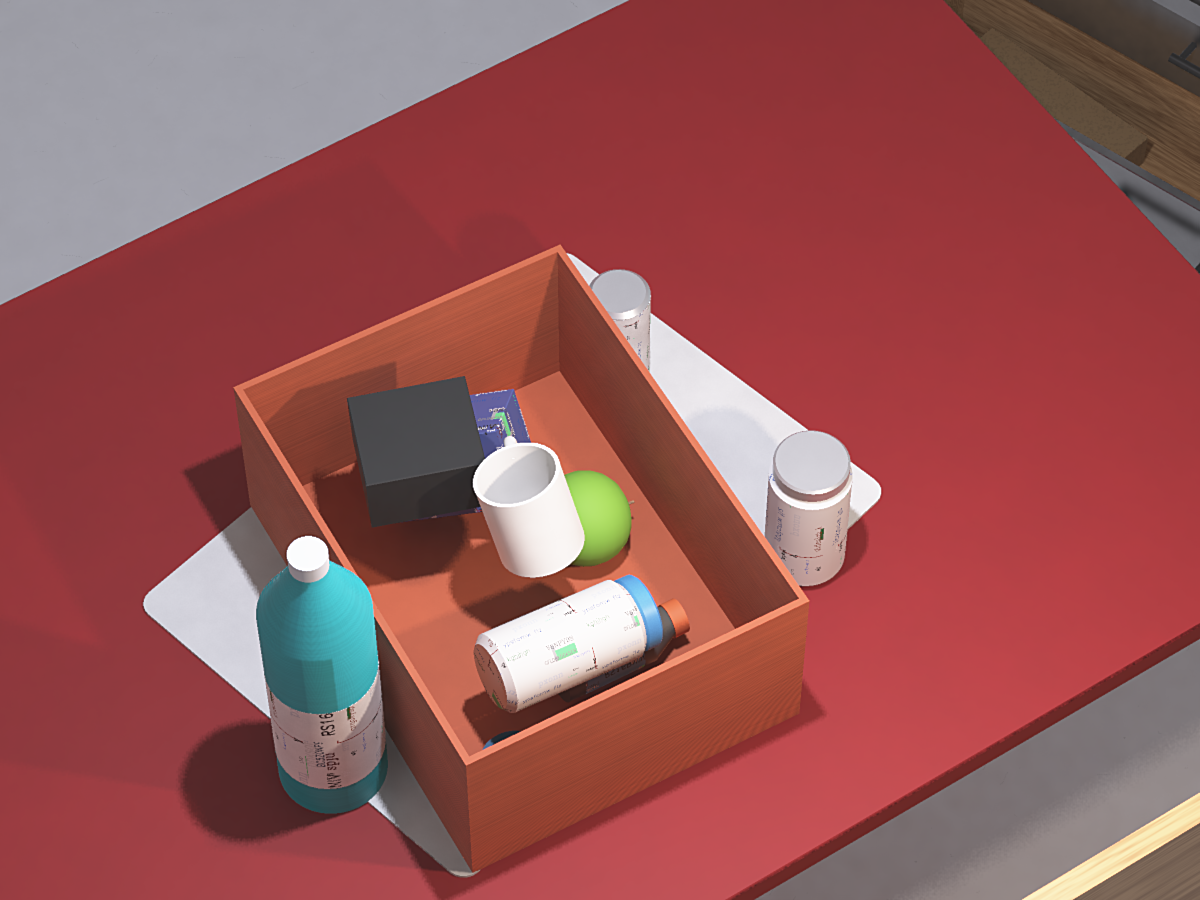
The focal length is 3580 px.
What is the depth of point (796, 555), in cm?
293.4
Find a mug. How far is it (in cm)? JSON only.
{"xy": [529, 509], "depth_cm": 279.2}
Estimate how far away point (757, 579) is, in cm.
284.2
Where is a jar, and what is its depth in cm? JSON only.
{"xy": [567, 643], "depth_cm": 280.5}
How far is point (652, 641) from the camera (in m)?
2.843
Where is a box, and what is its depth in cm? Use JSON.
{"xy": [416, 450], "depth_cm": 284.6}
